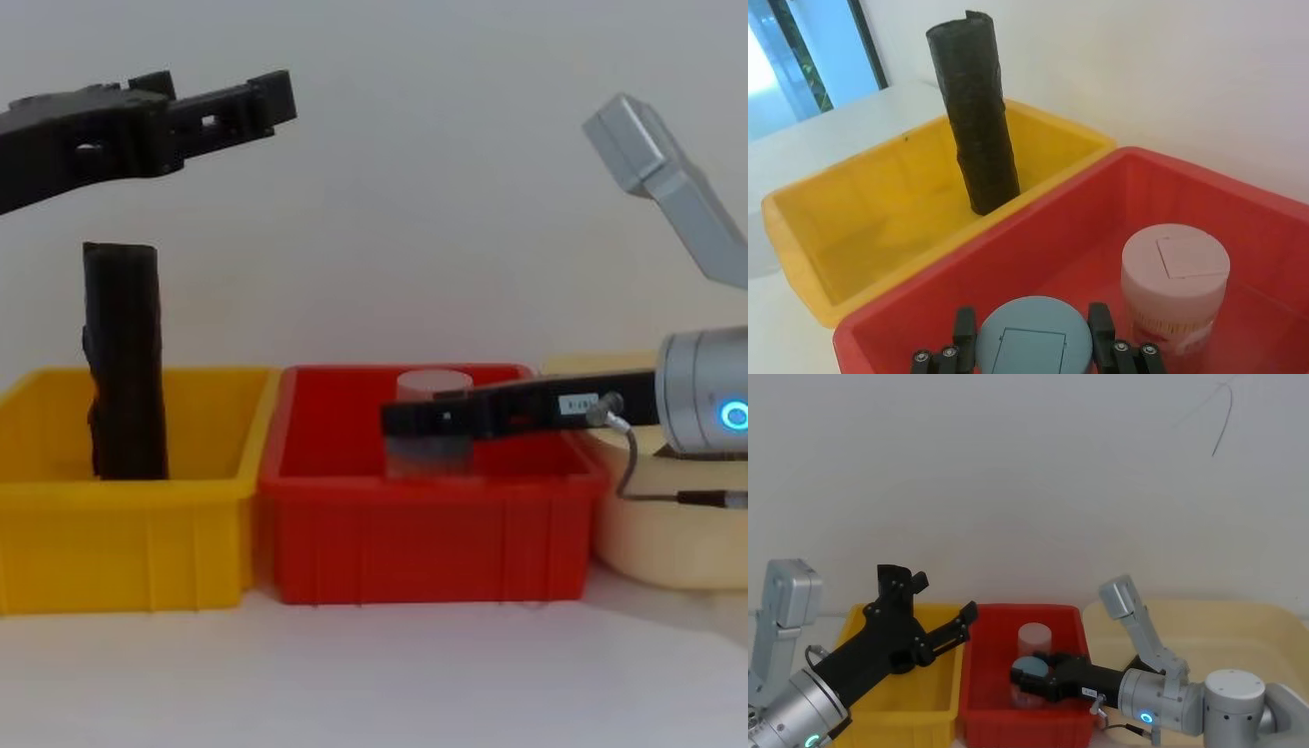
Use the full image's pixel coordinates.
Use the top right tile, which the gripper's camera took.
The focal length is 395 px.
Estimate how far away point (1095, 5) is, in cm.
33.6
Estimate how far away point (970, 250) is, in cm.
23.5
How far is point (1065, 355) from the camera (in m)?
0.165
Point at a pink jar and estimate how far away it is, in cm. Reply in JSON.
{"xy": [1175, 290], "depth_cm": 17.6}
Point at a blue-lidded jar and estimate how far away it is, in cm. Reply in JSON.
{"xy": [1021, 350], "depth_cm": 16.4}
